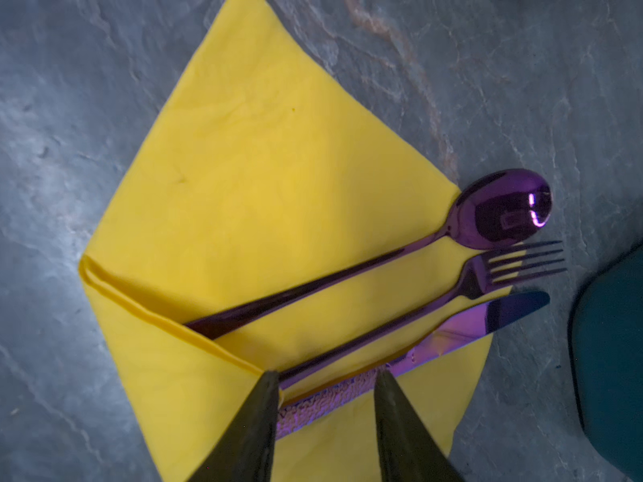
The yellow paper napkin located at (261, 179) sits 0.114 m from the camera.
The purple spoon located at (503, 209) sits 0.135 m from the camera.
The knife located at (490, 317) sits 0.162 m from the camera.
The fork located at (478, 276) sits 0.157 m from the camera.
